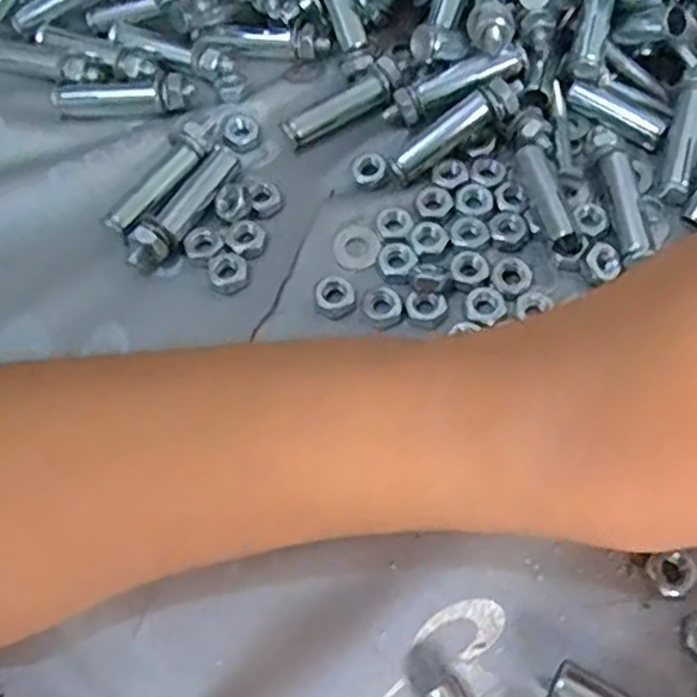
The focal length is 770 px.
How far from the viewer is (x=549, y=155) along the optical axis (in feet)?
0.889

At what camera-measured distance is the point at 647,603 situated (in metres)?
0.209

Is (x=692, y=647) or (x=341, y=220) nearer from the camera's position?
(x=692, y=647)

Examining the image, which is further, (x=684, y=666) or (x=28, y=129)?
(x=28, y=129)

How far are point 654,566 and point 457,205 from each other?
0.133 m

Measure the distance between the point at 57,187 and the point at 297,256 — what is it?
0.095m

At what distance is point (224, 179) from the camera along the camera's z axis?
27.9cm

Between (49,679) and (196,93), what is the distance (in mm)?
208

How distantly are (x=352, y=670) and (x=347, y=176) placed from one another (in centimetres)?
16.8

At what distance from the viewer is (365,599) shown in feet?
0.686

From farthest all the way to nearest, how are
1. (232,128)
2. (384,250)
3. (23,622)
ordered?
(232,128)
(384,250)
(23,622)

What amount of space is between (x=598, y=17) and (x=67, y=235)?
209mm

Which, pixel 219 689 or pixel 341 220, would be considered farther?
pixel 341 220

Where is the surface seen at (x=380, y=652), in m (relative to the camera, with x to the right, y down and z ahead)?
(0.008, 0.078, 0.204)

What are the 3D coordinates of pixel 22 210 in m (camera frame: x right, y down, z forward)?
(-0.118, -0.050, 0.285)

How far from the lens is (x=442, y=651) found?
8.08 inches

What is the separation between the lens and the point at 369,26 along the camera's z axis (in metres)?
0.315

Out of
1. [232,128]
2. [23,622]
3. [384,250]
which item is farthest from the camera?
[232,128]

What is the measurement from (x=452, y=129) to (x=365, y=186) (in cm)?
3.8

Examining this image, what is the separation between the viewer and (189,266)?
0.271 m

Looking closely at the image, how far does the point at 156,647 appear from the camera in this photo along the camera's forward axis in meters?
0.215

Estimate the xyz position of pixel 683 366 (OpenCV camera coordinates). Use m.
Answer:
(0.059, 0.003, 0.134)

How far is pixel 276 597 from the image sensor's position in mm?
213
